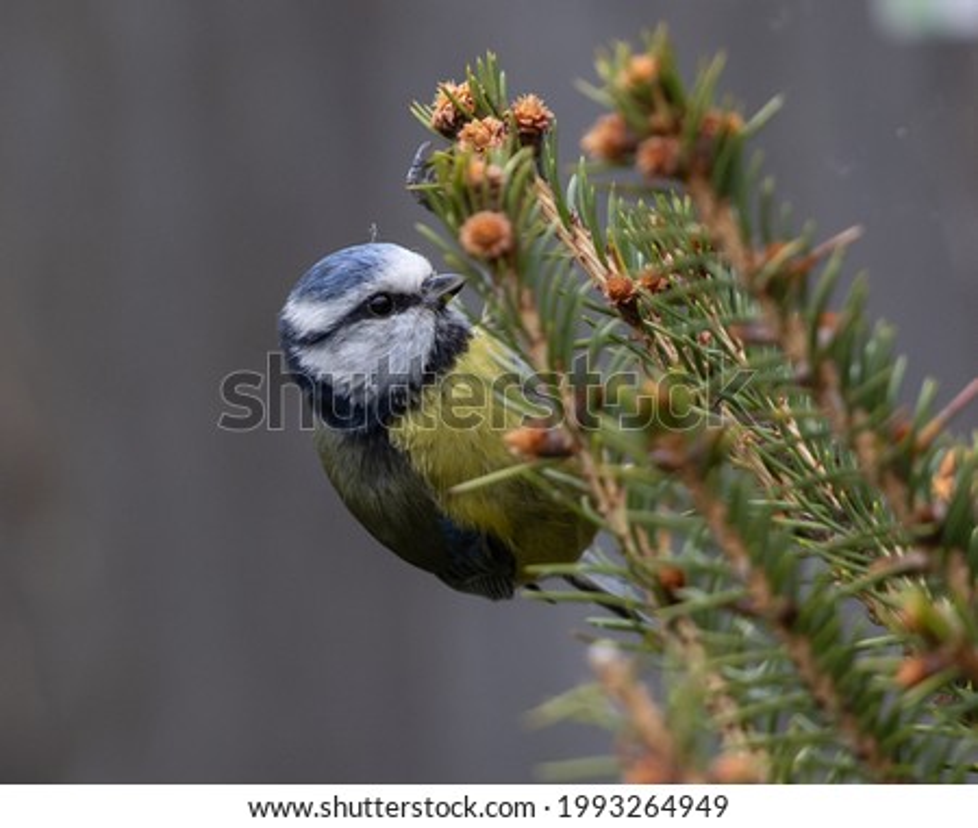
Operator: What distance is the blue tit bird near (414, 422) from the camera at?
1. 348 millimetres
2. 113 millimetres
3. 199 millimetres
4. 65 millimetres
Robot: 1
